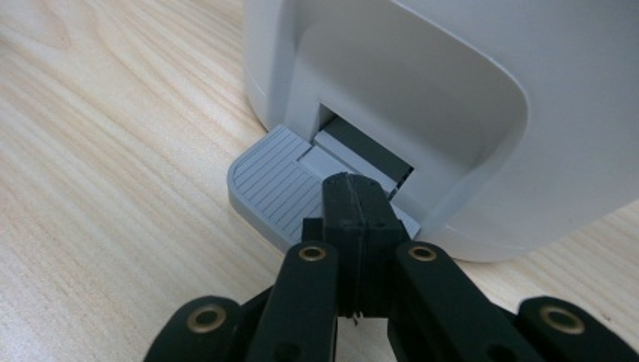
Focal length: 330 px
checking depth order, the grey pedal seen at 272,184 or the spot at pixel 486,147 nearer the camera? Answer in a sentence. The spot at pixel 486,147 is closer.
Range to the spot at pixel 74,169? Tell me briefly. About 11.6 cm.
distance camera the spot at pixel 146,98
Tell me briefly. 14.4 cm or so.
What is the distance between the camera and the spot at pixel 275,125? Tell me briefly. Looks like 14.0 cm.
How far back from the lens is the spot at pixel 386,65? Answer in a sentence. I'd say 8.8 cm.
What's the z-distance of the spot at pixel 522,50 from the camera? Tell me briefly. Maybe 6.4 cm.
